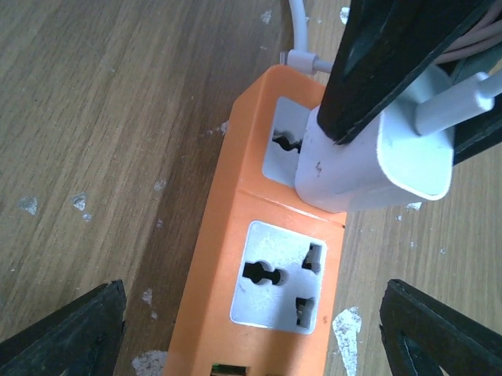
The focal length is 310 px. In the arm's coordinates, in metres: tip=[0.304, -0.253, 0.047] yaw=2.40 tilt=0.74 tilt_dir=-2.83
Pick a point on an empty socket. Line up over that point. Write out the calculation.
Empty socket: pixel (278, 274)
Spot straight below the gripper: (246, 299)
Error right in the picture ~ 0.014 m
Error up in the picture ~ 0.007 m
Picture right, in the arm's axes = (cos(yaw), sin(yaw)) = (cos(2.40), sin(2.40)) = (-0.737, 0.675)
Picture up, in the arm's axes = (-sin(yaw), cos(yaw)) = (-0.675, -0.737)
Move = error right * picture right + error up * picture up = 0.014 * (-0.737, 0.675) + 0.007 * (-0.675, -0.737) = (-0.015, 0.004) m
New position = tip + move = (0.304, -0.253) + (-0.015, 0.004) = (0.289, -0.249) m
Distance to move = sqrt((-0.015)**2 + 0.004**2) = 0.016 m
Lined up already (within 0.02 m)? 0.016 < 0.02, so yes
